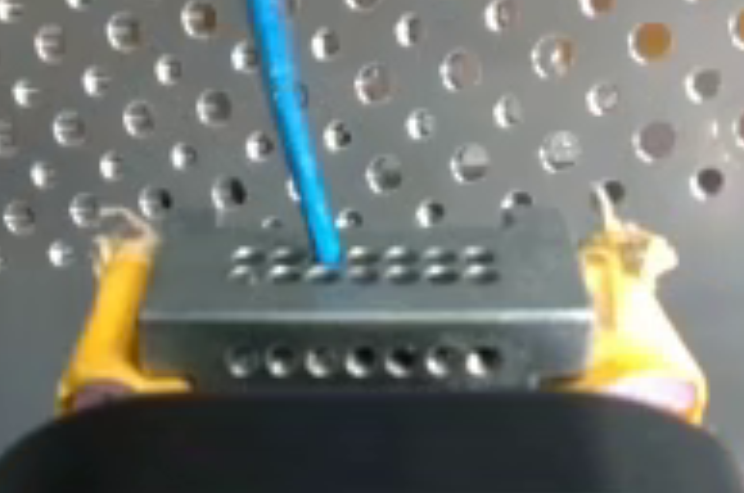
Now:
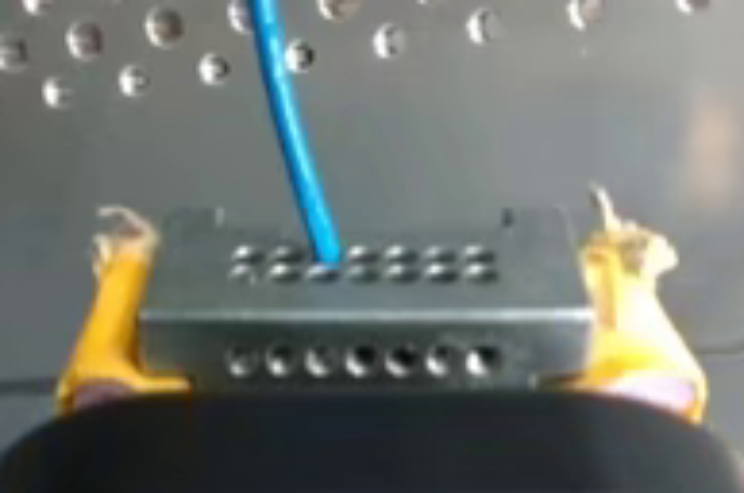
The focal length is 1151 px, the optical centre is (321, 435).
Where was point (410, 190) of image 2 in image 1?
hidden
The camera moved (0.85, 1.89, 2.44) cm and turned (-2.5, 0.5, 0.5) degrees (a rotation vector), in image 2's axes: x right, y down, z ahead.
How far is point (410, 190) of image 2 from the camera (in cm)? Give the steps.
Match in image 1: hidden, so can't triangulate
Depth ≈ 25.0 cm
